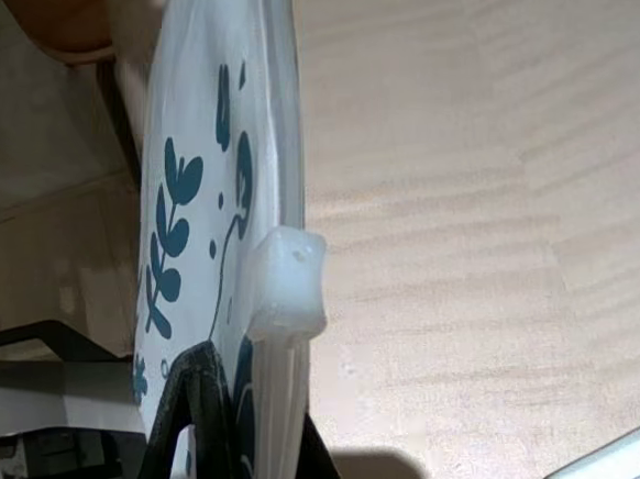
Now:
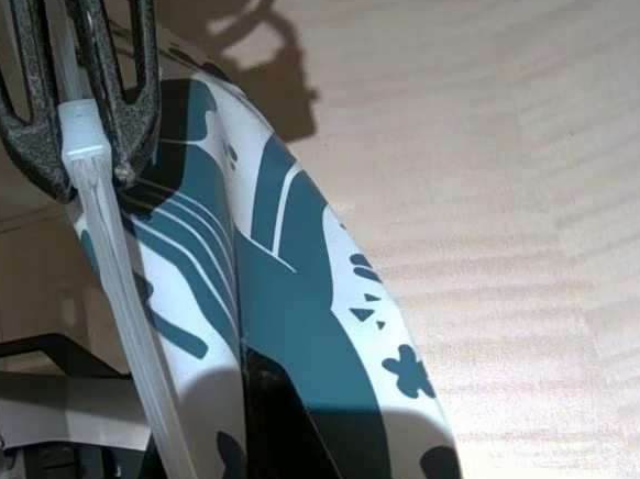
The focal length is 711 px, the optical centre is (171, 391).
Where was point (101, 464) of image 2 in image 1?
[101, 449]
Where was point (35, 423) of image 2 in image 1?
[32, 410]
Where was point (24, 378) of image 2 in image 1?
[20, 366]
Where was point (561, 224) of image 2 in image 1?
[525, 156]
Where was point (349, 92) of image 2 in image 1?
[300, 38]
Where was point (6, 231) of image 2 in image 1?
[1, 223]
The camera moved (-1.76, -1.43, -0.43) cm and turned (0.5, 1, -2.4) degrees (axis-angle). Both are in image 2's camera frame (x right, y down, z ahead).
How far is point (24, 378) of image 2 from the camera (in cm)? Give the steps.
Same point in image 1: (20, 366)
Lens distortion: small
Without the rotation = (20, 366) rotated by (-0.5, -1, 2.4) degrees = (8, 366)
Parallax in x = 8 − 24 = -16 px
Pixels from centre = 8 − 171 = -163 px
Depth = (focal length × move right − pixels from centre × move ahead) / parallax = (711 × (-1.76) − (-163) × (-0.43)) / (-16) = (-1251.36 − 70.09) / (-16) = -1321.45 / (-16) = 82.6 cm
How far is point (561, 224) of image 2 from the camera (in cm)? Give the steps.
Same point in image 1: (525, 156)
Lens distortion: small
Without the rotation = (525, 156) rotated by (-0.5, -1, 2.4) degrees = (518, 179)
Parallax in y = 179 − 224 = -45 px
Pixels from centre = 179 − 391 = -212 px
Depth = (focal length × move down − pixels from centre × move ahead) / parallax = (711 × (-1.43) − (-212) × (-0.43)) / (-45) = (-1016.73 − 91.16) / (-45) = -1107.89 / (-45) = 24.6 cm
